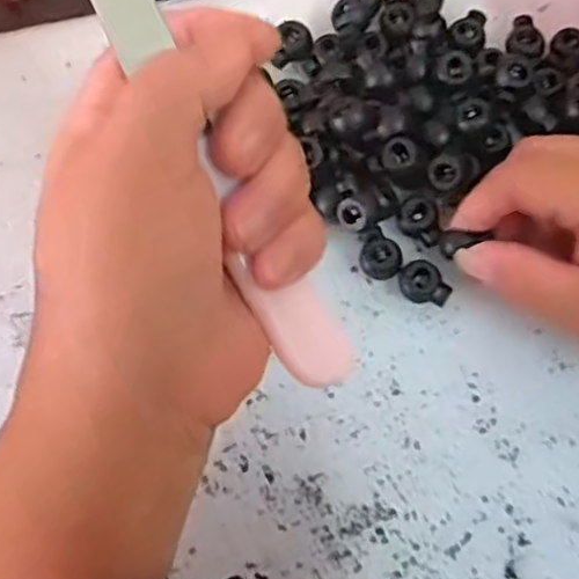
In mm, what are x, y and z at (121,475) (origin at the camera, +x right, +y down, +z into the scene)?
(-43, 48, 210)

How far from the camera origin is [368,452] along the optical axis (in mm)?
313

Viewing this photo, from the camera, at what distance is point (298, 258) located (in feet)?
0.769

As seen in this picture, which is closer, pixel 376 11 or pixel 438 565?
pixel 438 565

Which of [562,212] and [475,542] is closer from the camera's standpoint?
[562,212]

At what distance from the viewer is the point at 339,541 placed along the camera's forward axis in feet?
1.003

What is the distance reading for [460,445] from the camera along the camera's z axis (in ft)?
1.016

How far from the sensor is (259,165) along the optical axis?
231mm

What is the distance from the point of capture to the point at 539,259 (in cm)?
28.1

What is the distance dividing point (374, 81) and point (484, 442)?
0.160m

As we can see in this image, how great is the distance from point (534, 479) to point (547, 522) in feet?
0.056

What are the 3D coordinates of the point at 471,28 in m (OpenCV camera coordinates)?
(0.082, -0.118, 0.347)

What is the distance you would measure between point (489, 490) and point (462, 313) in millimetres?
73

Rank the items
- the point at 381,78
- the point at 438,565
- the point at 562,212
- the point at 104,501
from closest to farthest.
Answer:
the point at 104,501 → the point at 562,212 → the point at 438,565 → the point at 381,78

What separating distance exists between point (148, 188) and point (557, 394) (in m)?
0.193

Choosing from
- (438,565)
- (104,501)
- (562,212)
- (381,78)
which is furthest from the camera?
(381,78)

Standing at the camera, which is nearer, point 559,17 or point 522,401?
point 522,401

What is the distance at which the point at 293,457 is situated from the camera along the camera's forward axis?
31.6 cm

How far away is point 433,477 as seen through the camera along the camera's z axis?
1.009ft

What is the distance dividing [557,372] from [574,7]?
17.5 centimetres

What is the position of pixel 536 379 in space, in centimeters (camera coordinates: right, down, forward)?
(10.2, 3.7, 31.3)

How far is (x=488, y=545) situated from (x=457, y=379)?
6.6 cm

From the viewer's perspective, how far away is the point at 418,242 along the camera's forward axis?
0.330 meters
